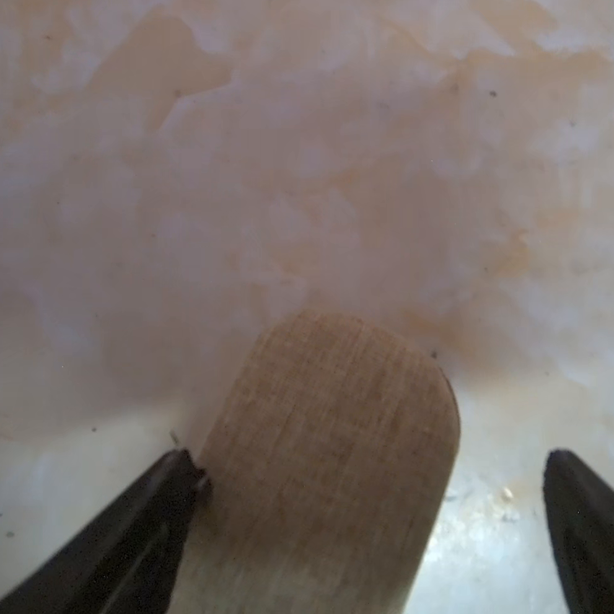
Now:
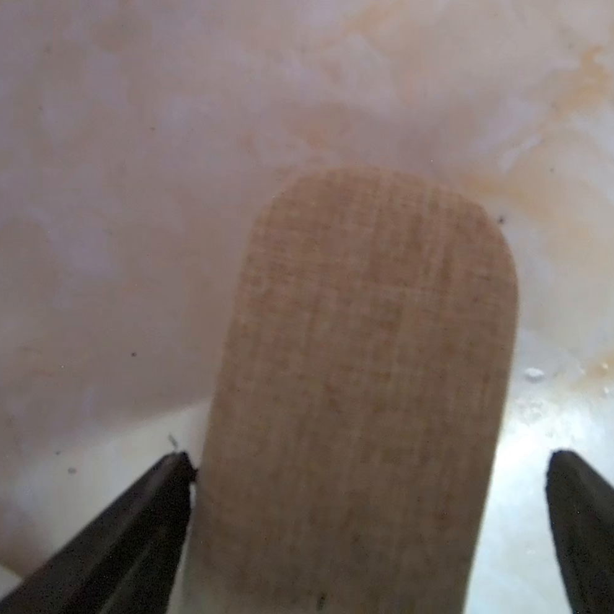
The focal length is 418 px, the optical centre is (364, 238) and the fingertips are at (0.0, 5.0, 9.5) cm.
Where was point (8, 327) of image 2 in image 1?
out of view
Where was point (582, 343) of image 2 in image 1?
[491, 471]
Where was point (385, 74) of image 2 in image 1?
[354, 222]
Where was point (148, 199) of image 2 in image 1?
[137, 294]
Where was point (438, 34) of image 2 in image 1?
[401, 199]
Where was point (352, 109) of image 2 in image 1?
[323, 246]
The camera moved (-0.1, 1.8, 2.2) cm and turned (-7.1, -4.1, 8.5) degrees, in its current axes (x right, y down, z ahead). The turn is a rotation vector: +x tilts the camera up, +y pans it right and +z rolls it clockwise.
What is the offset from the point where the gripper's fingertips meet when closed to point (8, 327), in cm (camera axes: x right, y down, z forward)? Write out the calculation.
Same point in image 1: out of view, so can't triangulate
Depth by eye ≈ 10.9 cm
Right of the camera = (x - centre x) × depth / focal length = (8 - 364) × 10.9 / 418 = -9.3 cm
Down from the camera = (y - centre y) × depth / focal length = (327 - 238) × 10.9 / 418 = 2.3 cm
Offset = (right, down, depth) - fingertips = (-9.3, 2.3, 10.9) - (0.0, 5.0, 9.5) = (-9.3, -2.7, 1.4) cm
Would the fingertips close on that exact spot? no
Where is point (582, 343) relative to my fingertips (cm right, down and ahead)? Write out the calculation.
Same point in image 1: (491, 471)
Lens distortion: small, but non-square pixels can throw off triangulation
Depth by eye ≈ 11.3 cm
Right of the camera = (x - centre x) × depth / focal length = (582 - 364) × 11.3 / 418 = 5.9 cm
Down from the camera = (y - centre y) × depth / focal length = (343 - 238) × 11.3 / 418 = 2.8 cm
Offset = (right, down, depth) - fingertips = (5.9, 2.8, 11.3) - (0.0, 5.0, 9.5) = (5.9, -2.2, 1.8) cm
Would the fingertips close on that exact spot? no
